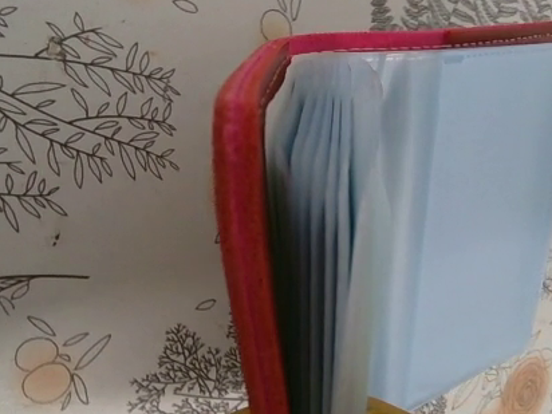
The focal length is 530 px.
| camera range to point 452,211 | 118 millimetres |
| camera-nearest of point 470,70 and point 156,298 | point 470,70 |
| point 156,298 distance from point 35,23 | 66 millimetres |
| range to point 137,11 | 120 millimetres |
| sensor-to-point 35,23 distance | 109 millimetres |
